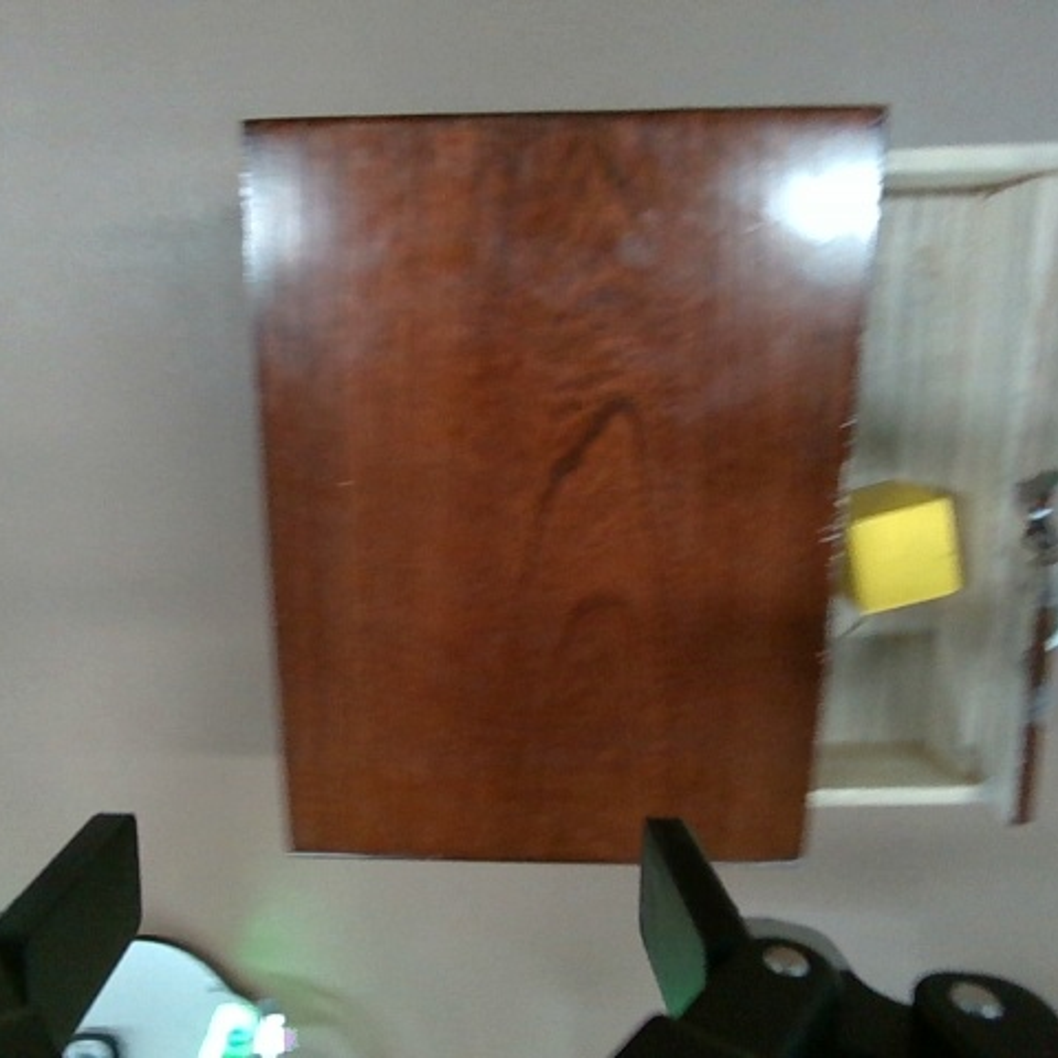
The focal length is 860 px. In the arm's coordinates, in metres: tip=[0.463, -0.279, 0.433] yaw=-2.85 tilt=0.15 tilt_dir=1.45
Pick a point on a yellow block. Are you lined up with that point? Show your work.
Yellow block: pixel (904, 545)
Going straight down, the gripper lands at: (451, 561)
Error right in the picture ≈ 0.218 m
Error up in the picture ≈ -0.003 m
Picture right, in the arm's axes = (cos(yaw), sin(yaw)) = (cos(-2.85), sin(-2.85)) = (-0.958, -0.287)
Picture up, in the arm's axes = (-sin(yaw), cos(yaw)) = (0.287, -0.958)
Move = error right × picture right + error up × picture up = 0.218 × (-0.958, -0.287) + (-0.003) × (0.287, -0.958) = (-0.210, -0.060) m
New position = tip + move = (0.463, -0.279) + (-0.210, -0.060) = (0.253, -0.339) m
Distance to move = √((-0.210)² + (-0.060)²) = 0.218 m
Lined up (within 0.02 m)? 0.218 ≥ 0.02, so no
